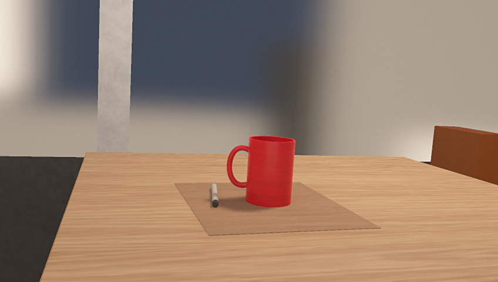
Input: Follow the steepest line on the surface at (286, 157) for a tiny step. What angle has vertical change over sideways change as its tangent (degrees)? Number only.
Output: 90
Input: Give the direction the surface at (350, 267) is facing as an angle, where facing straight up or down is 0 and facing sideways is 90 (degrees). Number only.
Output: 0
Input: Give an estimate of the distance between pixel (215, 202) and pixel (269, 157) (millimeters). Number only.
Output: 116
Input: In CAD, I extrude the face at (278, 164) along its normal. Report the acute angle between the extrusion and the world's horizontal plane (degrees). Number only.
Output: 0
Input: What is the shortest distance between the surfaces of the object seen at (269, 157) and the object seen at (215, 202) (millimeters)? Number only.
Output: 32
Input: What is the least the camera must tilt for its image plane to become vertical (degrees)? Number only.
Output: 8
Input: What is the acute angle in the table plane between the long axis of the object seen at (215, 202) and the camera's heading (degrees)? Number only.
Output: 6
